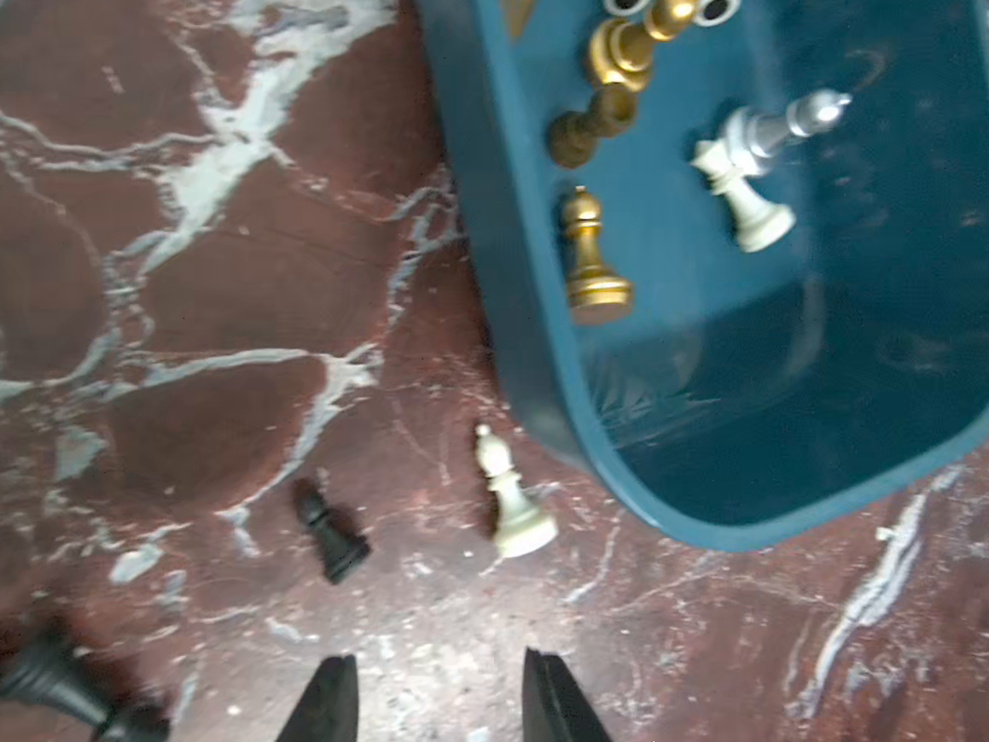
How far sideways must you move the gripper to be aligned with the black pawn at x=44, y=679, in millimeters? Answer in a sentence. -> The side offset from the fingertips to the black pawn at x=44, y=679 works out to 93 mm to the left.
distance left right from fingers to the white pawn at x=528, y=529, in millimeters? Answer in a sentence. -> Laterally, the white pawn at x=528, y=529 lies away from the gripper tips by 27 mm to the right.
In the camera's picture, would you move the gripper up or down to point at the black pawn at x=44, y=679? Answer in a sentence. -> To point straight at the black pawn at x=44, y=679, the robot's hand shifts in its camera picture down.
Forward gap along the gripper's axis between gripper tips and the black pawn at x=44, y=679, in millimeters? Answer in a sentence. -> The forward offset of the black pawn at x=44, y=679 from the gripper's fingertips along the gripper's axis is 26 mm.
